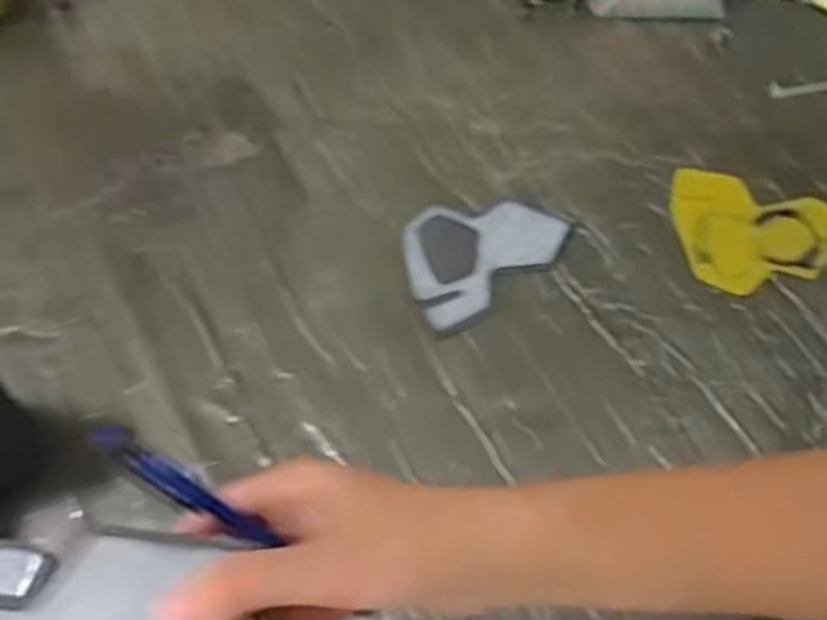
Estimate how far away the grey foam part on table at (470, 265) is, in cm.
59.8
